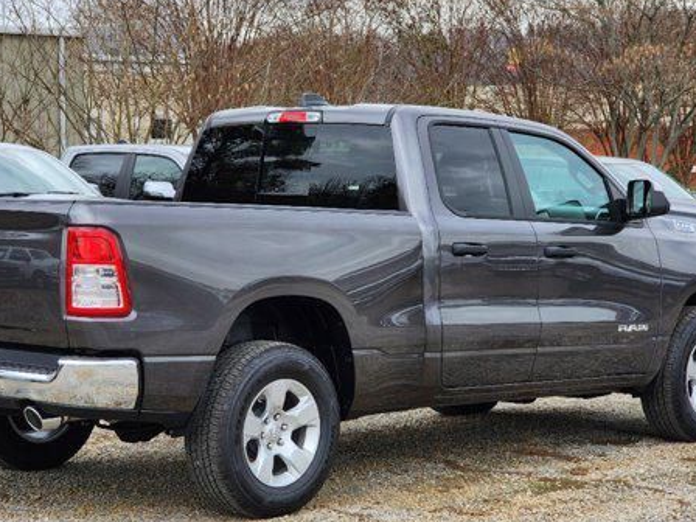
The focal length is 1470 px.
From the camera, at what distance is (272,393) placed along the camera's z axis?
638 cm

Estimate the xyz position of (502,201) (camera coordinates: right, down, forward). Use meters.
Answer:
(0.80, -0.31, 7.64)

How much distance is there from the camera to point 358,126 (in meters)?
7.30

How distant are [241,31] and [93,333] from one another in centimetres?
1547

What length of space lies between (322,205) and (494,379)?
125 cm

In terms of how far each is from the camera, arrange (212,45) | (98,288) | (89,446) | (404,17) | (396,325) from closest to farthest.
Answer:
(98,288)
(396,325)
(89,446)
(212,45)
(404,17)

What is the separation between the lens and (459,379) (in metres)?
7.28

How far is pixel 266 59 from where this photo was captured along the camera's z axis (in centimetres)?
2083

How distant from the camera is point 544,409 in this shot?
10.0 meters

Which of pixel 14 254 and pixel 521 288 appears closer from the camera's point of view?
pixel 14 254

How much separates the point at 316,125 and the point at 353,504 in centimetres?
194

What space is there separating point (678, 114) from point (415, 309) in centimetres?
3371

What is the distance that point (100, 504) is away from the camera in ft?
22.2

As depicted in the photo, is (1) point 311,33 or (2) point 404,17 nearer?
(1) point 311,33

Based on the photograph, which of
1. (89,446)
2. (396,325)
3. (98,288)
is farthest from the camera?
(89,446)

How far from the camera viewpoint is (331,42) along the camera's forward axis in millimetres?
23844

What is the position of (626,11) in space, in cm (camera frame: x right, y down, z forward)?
(687, -614, 3654)

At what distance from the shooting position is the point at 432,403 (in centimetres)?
732

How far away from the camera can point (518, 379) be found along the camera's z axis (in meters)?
7.60

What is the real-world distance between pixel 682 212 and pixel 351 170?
898 cm

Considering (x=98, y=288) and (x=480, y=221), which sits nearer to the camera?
(x=98, y=288)

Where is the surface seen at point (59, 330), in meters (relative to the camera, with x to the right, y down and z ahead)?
(-1.16, 0.28, 5.86)

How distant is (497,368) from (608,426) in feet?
6.62
